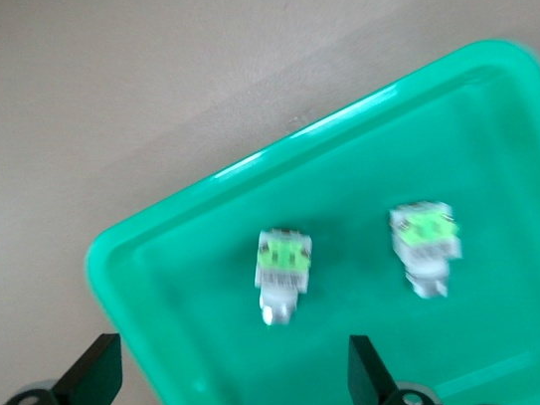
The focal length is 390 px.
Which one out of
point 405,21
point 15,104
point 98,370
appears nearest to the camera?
point 98,370

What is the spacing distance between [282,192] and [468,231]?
5.49 inches

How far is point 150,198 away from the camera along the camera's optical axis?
292 millimetres

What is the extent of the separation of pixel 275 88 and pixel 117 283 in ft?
0.597

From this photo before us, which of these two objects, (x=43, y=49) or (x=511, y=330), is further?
(x=511, y=330)

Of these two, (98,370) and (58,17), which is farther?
(58,17)

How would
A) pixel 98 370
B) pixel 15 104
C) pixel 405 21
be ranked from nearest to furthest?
pixel 98 370 < pixel 405 21 < pixel 15 104

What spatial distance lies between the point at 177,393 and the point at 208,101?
0.222 metres

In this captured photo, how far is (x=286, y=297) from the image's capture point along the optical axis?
27.4cm

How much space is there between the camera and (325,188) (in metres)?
0.283

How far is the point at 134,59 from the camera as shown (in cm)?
26.9

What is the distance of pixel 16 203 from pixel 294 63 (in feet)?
0.790

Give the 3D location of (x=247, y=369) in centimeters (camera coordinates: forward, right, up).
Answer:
(31.9, -1.9, -13.8)

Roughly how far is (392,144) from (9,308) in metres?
0.337

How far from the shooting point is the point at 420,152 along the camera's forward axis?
0.900 ft

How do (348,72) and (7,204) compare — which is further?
(7,204)

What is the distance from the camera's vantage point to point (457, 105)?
266 millimetres

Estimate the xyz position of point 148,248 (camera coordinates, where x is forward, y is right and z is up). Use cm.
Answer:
(29.9, -9.5, -3.6)

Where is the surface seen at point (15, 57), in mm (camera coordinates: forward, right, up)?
(273, -186, 106)

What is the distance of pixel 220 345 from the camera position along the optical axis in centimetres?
31.5

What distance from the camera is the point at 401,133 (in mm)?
272

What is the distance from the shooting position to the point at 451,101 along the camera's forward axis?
10.46 inches

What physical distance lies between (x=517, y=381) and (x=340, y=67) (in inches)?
10.64
